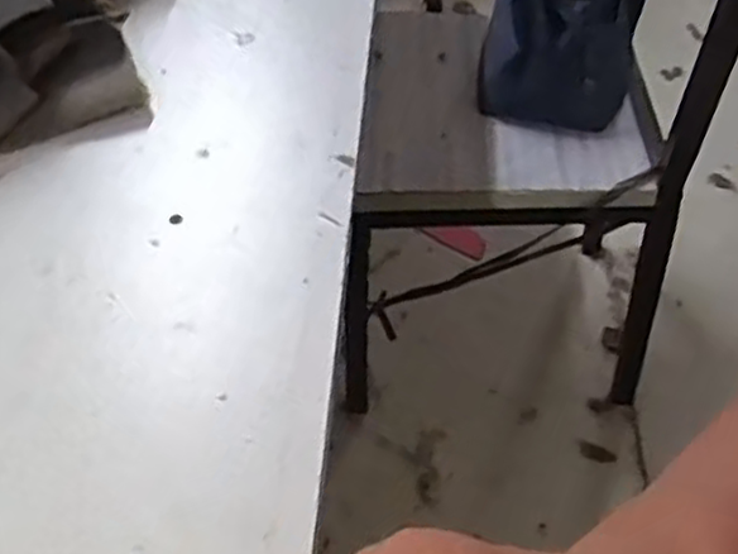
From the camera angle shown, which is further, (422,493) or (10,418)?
(422,493)

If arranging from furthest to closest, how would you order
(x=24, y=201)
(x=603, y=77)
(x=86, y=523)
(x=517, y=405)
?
1. (x=517, y=405)
2. (x=603, y=77)
3. (x=24, y=201)
4. (x=86, y=523)

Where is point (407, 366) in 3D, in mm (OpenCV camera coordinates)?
(57, 129, 1310)

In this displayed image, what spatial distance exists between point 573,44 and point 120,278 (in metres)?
0.692

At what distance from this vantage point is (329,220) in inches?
21.03

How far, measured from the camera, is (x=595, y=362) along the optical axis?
134.6cm

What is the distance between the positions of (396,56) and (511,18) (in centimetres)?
17.9

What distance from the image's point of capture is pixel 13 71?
1.919ft

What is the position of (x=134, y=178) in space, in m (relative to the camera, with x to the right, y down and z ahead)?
(-0.141, -0.059, 0.558)

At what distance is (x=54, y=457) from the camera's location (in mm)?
426

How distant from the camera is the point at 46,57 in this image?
1.977 feet

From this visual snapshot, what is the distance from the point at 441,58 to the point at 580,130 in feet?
0.698

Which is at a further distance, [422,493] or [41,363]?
[422,493]

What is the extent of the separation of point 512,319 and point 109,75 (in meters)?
0.850

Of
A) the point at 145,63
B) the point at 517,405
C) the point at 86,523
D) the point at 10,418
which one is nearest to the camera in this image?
the point at 86,523

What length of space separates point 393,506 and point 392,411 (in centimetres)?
13.1

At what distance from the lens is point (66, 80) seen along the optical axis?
1.984 feet

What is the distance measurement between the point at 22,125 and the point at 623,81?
2.371 feet

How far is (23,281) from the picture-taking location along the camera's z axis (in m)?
0.501

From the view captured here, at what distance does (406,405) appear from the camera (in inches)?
49.81

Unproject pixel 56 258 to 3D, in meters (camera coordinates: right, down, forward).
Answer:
(-0.171, -0.010, 0.511)

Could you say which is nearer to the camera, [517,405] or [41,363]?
[41,363]

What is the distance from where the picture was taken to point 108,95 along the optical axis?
0.607 m
